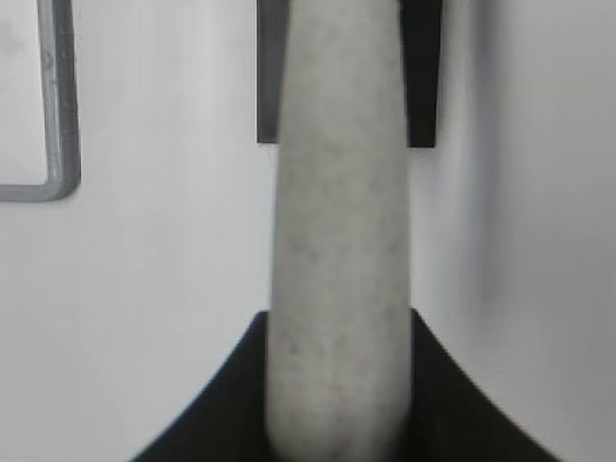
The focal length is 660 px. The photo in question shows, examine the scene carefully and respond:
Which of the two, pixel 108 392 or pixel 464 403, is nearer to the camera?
pixel 464 403

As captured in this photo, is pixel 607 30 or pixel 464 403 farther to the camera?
pixel 607 30

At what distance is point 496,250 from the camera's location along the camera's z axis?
0.297 meters

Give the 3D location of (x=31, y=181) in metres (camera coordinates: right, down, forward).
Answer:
(-0.121, -0.022, 0.301)

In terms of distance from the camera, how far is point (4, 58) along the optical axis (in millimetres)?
290

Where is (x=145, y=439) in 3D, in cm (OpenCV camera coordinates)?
(-7.8, 10.1, 32.8)

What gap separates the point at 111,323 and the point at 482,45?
8.27 inches

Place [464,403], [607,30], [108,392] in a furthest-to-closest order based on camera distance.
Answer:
[108,392], [607,30], [464,403]

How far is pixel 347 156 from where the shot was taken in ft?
0.298

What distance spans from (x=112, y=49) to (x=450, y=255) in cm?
17.4

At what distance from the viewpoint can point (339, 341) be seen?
8.8cm

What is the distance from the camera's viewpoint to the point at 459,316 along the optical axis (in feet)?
0.998

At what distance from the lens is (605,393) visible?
0.306 metres

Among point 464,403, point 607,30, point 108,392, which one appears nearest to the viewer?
point 464,403

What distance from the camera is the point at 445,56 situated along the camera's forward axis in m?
0.282

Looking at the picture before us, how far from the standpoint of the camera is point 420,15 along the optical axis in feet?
0.902

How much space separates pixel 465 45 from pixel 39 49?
18.1cm

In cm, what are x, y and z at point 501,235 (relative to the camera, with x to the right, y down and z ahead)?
(8.7, 0.2, 29.5)

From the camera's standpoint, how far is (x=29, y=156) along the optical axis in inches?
11.75

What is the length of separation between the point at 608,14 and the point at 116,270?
0.799 feet

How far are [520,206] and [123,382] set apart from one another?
0.203 m
